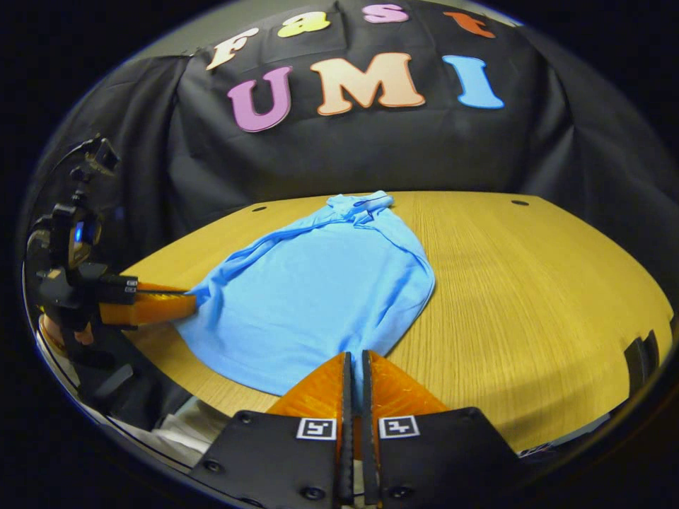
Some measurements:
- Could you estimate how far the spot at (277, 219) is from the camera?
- Roughly 22.0 inches.
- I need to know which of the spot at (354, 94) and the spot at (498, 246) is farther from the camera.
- Looks like the spot at (354, 94).
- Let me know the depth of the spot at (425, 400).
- 3.1 inches.
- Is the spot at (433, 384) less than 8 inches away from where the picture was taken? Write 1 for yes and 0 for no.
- 1
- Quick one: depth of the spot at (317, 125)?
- The depth is 26.8 inches.
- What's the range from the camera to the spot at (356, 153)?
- Depth: 28.1 inches.
